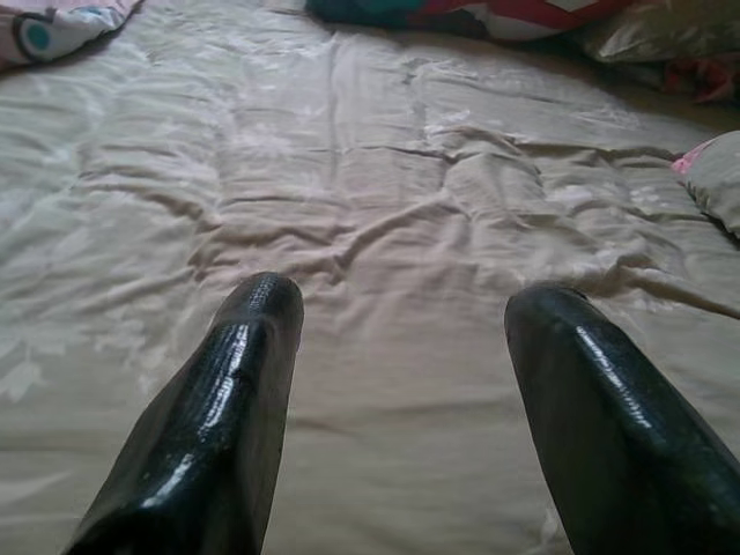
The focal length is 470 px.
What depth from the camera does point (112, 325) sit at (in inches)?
13.62

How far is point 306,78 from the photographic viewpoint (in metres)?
0.742

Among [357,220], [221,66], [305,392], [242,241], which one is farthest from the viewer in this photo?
[221,66]

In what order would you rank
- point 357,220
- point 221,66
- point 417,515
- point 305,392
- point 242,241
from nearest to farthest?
point 417,515, point 305,392, point 242,241, point 357,220, point 221,66

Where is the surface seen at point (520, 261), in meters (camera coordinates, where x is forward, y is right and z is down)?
(0.488, 0.157, -0.016)

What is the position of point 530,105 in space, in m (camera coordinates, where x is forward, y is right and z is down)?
(0.823, 0.282, -0.305)

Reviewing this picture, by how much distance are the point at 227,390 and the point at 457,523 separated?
0.893ft

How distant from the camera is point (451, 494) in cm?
29.8

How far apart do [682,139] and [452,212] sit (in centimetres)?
57.5

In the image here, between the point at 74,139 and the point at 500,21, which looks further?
the point at 500,21

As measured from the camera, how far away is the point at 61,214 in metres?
0.420

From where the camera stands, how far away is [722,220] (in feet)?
2.011

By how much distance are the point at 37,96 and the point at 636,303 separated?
28.12 inches

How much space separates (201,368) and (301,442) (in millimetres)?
260

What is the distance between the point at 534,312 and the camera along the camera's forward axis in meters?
0.090

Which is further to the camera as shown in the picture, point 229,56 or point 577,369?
point 229,56

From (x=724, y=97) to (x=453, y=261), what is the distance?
94.4 cm

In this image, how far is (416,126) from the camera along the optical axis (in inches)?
27.03

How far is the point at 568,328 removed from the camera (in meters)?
0.077

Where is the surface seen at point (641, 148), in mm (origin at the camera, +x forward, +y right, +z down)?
(771, 450, -215)

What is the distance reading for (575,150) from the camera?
72.6cm

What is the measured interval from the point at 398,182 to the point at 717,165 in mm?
460
